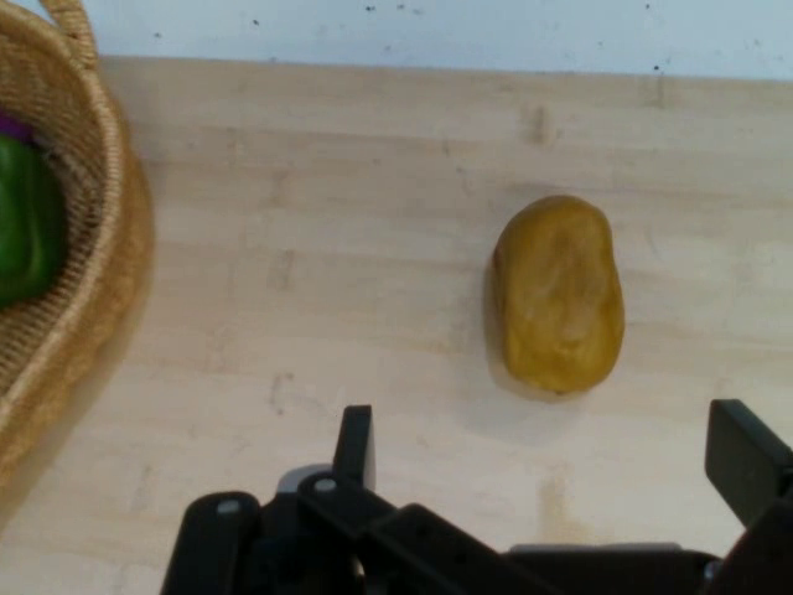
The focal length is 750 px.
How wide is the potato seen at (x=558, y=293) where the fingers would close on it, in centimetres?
Looks like 5.7 centimetres.
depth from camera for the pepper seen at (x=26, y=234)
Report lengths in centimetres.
That's 38.9 centimetres.
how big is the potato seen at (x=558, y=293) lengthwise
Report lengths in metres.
Estimated 0.094 metres.
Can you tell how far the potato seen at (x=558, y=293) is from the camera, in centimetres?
The potato seen at (x=558, y=293) sits about 33.8 centimetres away.
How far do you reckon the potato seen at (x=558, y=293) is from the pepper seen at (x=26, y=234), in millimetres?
Approximately 269 millimetres.
